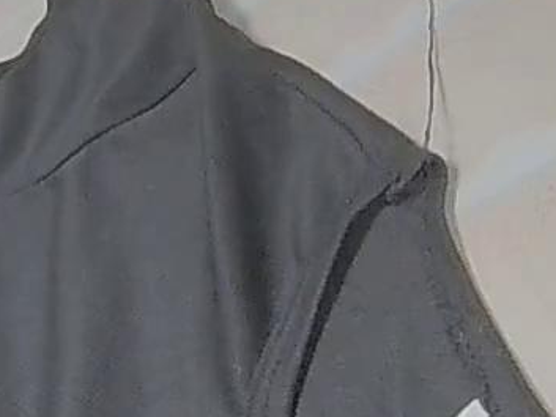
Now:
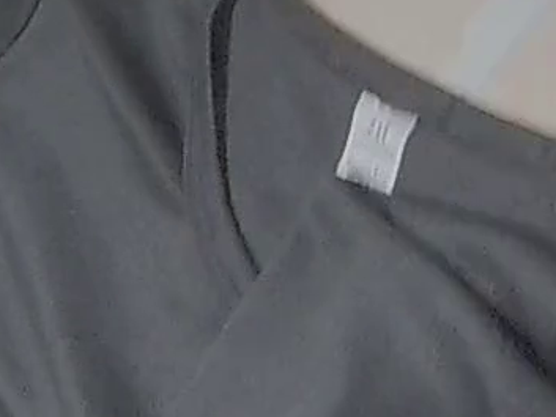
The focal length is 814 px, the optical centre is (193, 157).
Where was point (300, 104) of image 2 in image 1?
[406, 366]
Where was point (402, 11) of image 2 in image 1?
[555, 324]
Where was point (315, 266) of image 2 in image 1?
out of view
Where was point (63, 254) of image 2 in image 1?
[100, 380]
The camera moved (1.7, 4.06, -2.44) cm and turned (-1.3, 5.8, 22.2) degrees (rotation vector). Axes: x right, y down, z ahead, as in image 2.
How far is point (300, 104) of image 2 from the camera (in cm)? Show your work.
Match in image 1: (406, 366)
Lens distortion: too large to triangulate
Depth: about 21.6 cm
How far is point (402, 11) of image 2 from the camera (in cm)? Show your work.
Match in image 1: (555, 324)
Lens distortion: too large to triangulate
Depth: about 20.3 cm
